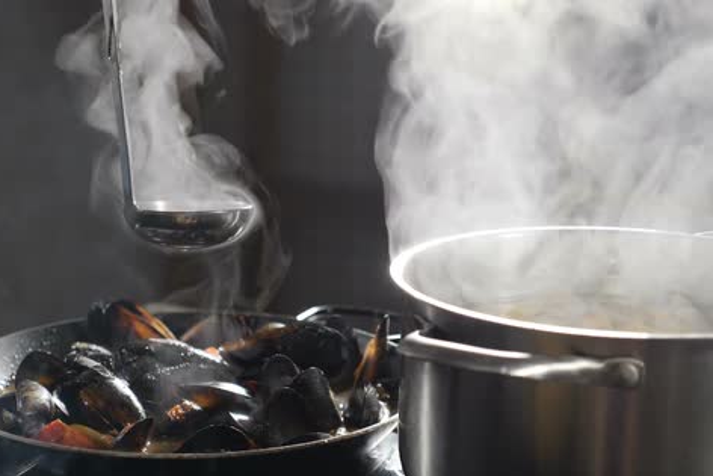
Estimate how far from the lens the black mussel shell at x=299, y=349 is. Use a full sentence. The distance from the camera to the black mussel shell at x=299, y=349 is 94 cm.
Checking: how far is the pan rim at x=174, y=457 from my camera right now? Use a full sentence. Along the camera's viewing axis, the pan rim at x=174, y=457 is 76 cm out.
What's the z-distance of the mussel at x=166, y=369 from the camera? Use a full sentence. The mussel at x=166, y=369 appears at a camera distance of 90 cm.
